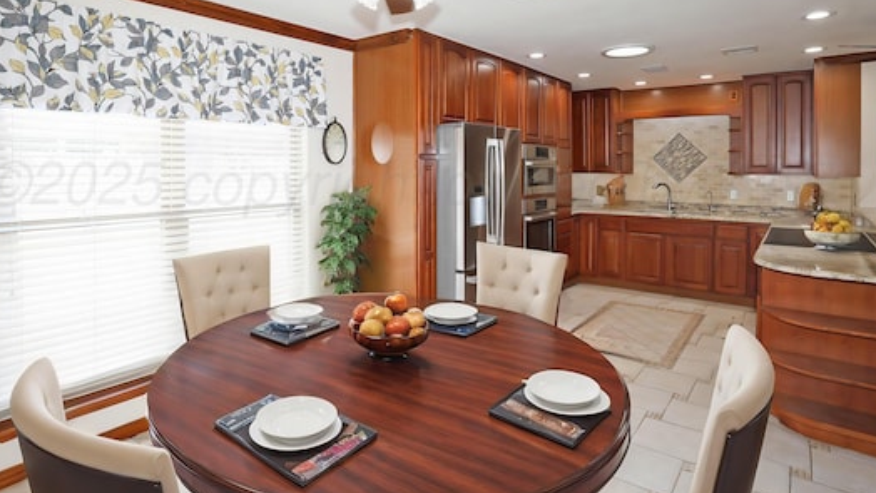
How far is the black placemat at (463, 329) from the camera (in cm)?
191.0
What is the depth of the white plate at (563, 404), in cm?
124.7
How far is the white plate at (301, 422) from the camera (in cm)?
116.7
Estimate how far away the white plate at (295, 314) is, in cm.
195.9
